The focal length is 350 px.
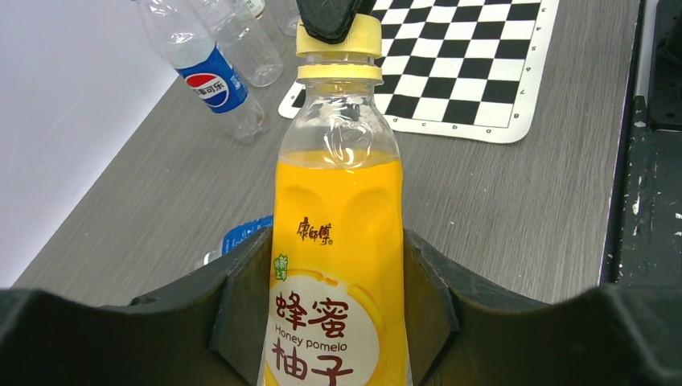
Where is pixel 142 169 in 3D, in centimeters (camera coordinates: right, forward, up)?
(-32.1, 55.9, 3.9)

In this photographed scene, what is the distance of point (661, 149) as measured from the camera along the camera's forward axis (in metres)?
0.32

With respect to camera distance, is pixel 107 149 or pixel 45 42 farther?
pixel 107 149

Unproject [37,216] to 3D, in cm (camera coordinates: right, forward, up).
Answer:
(-47.9, 54.3, -3.7)

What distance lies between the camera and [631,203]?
308 millimetres

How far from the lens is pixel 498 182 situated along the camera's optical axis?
0.36 m

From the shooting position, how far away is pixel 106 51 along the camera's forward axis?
1.898 feet

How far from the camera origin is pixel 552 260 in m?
0.30

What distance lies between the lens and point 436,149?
0.40 m

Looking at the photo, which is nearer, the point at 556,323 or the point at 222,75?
the point at 556,323

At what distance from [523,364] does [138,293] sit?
48.4cm

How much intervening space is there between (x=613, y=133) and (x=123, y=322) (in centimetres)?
43.4

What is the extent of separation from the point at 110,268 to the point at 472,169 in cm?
48.4

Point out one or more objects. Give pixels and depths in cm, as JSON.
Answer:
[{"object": "yellow honey pomelo bottle", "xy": [337, 241], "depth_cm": 11.3}, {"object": "yellow cap", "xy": [361, 40], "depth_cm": 10.9}]

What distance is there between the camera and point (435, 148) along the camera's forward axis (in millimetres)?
404

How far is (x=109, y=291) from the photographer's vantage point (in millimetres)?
450

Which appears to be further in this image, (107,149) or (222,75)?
(107,149)

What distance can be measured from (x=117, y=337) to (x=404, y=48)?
0.53 meters
